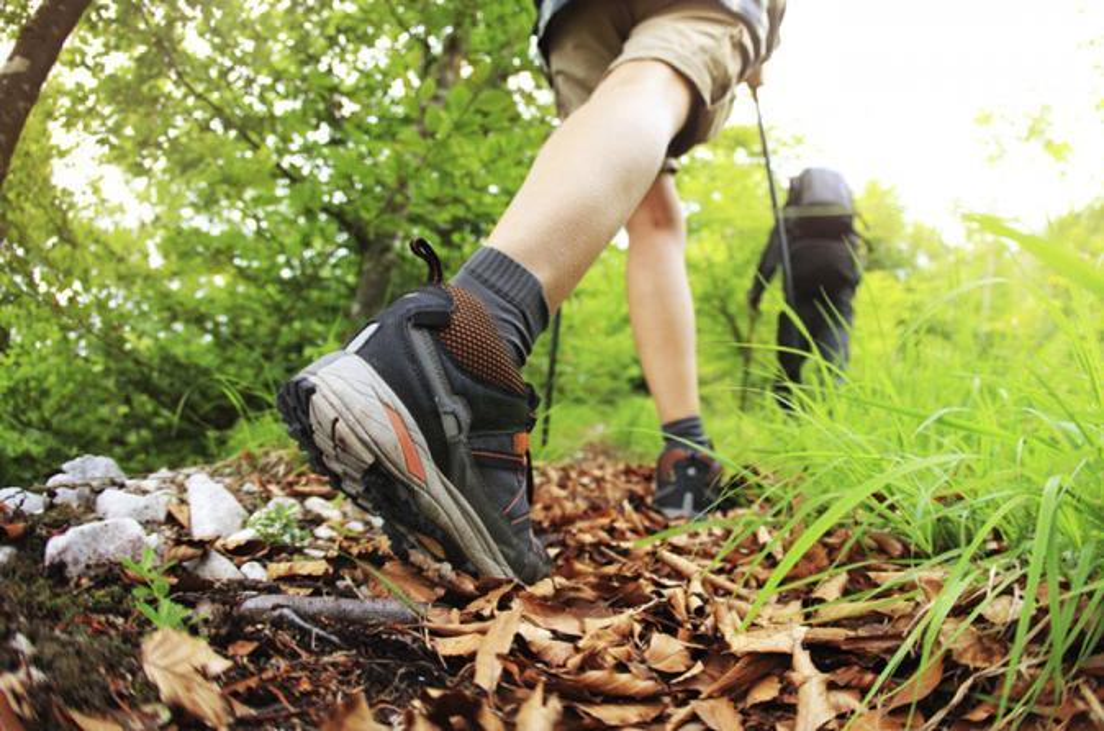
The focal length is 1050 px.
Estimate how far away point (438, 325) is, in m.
0.872
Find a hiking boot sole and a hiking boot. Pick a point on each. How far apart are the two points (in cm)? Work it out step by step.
Hiking boot sole: at (384, 461), depth ≈ 82.3 cm
Hiking boot: at (428, 430), depth ≈ 86.3 cm
Difference across the image ≈ 3.7 cm
Depth difference = 86.3 - 82.3 = 4.0 cm
Distance = √(difference across the image² + depth difference²) = √(3.7² + 4.0²) = 5.4 cm
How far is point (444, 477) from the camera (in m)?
0.866
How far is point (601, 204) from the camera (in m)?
0.942
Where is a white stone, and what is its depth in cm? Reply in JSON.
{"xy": [95, 544], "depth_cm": 80.3}
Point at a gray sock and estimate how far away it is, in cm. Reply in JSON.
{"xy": [506, 297], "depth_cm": 92.1}
